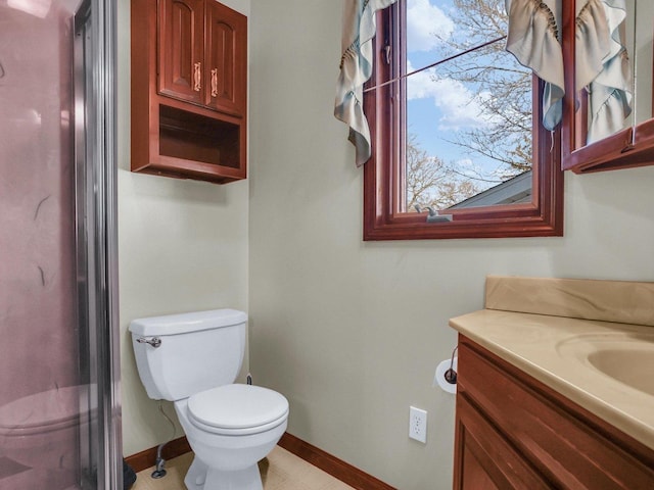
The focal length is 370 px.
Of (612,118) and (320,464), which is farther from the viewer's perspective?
(320,464)

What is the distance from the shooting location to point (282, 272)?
6.53 feet

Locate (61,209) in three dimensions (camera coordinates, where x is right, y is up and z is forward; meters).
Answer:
(-0.79, 0.11, 1.12)

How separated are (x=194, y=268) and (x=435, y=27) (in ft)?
5.24

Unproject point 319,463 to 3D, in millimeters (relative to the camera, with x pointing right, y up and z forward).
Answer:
(-36, -1042, 1773)

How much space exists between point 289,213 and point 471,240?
37.7 inches

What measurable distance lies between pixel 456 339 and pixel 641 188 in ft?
2.35

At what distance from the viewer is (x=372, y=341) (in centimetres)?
160

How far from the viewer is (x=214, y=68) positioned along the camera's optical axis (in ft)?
5.79

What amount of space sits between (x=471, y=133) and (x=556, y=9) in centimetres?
46

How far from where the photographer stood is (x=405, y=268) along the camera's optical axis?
1499mm

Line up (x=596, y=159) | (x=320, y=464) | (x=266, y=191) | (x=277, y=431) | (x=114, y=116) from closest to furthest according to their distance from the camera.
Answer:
(x=596, y=159), (x=114, y=116), (x=277, y=431), (x=320, y=464), (x=266, y=191)

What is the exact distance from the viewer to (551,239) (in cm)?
116

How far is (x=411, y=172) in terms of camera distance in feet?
5.31

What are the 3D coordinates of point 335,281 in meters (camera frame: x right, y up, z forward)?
(0.04, -0.17, 1.74)

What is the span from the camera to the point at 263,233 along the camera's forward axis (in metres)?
2.11

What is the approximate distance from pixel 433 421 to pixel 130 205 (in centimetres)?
162

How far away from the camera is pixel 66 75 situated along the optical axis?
1.13 m

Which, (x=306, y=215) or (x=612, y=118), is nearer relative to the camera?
(x=612, y=118)

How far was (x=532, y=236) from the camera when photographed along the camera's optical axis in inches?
47.0

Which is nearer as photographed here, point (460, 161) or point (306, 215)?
point (460, 161)

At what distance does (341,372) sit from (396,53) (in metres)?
1.43

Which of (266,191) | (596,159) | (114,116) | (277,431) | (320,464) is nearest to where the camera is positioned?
(596,159)
